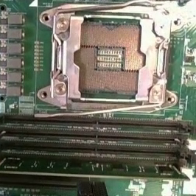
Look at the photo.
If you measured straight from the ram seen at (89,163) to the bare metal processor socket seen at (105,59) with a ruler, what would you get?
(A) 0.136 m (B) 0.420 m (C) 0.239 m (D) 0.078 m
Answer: (D)
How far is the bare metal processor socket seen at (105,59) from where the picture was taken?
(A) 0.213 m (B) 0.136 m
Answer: (A)
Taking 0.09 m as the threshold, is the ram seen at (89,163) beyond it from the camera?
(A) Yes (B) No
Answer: (A)
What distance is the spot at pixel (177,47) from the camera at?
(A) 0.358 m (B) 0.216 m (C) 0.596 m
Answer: (B)
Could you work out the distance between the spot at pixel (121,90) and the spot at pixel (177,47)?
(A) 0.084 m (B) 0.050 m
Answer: (B)
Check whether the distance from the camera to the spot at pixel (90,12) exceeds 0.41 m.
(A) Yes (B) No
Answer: (B)
